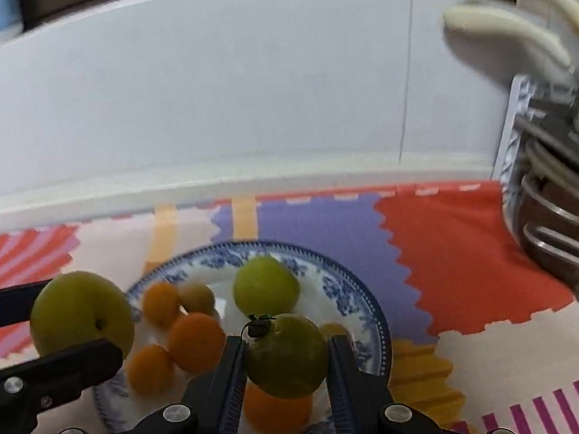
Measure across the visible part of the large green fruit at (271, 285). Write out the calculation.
Real size ≈ 4.8 cm
Edges: (233, 284), (299, 286)
Size in pixels = √((299 - 233)² + (286 - 284)²) = 66 px
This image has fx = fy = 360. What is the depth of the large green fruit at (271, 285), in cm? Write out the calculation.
Distance from the camera = focal length · real size / size in pixels = 360 · 4.8 / 66 = 26.2 cm
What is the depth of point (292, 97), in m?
0.33
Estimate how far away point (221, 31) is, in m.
0.28
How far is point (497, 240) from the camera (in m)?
0.33
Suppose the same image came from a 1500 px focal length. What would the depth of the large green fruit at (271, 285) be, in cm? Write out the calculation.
Distance from the camera = focal length · real size / size in pixels = 1500 · 4.8 / 66 = 109.1 cm
